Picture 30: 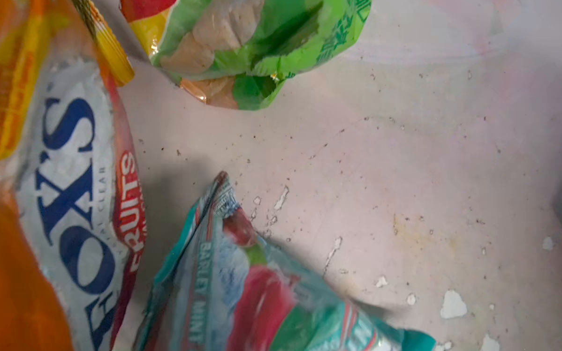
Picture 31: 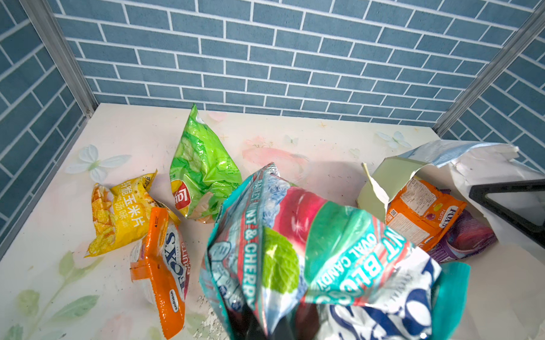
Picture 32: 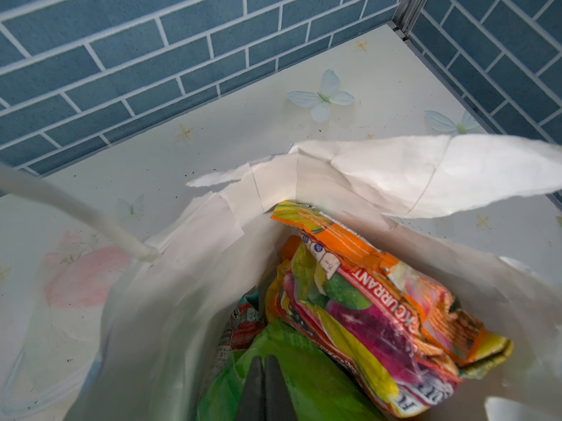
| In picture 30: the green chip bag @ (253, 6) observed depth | 113 millimetres |
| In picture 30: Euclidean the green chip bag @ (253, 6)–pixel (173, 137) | 94 millimetres |
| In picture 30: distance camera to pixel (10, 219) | 66 millimetres |
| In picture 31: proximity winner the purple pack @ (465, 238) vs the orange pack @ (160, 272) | The orange pack |
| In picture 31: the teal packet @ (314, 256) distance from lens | 77 millimetres |
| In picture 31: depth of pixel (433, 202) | 332 millimetres |
